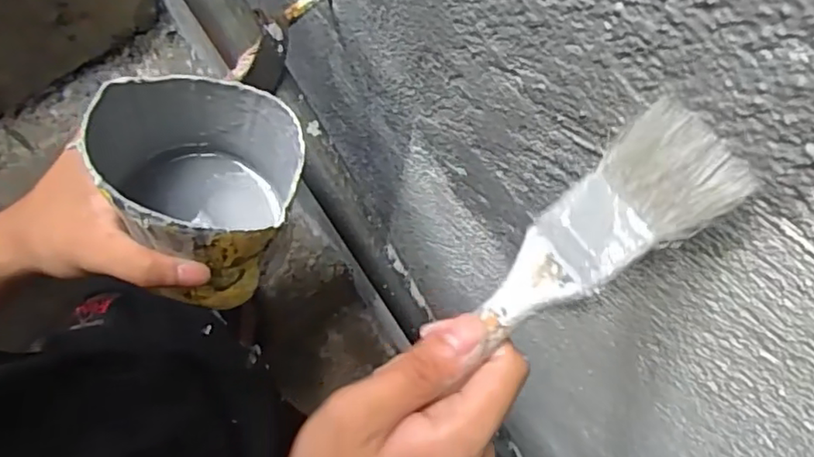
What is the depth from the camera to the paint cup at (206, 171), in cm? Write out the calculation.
Edges: (190, 75), (190, 304)
True size parallel to the image plane ≈ 12.3 cm
Size in pixels = 304 - 75 = 229 px
Focal length ≈ 610 px
Depth = focal length × true size / size in pixels = 610 × 12.3 / 229 = 32.8 cm
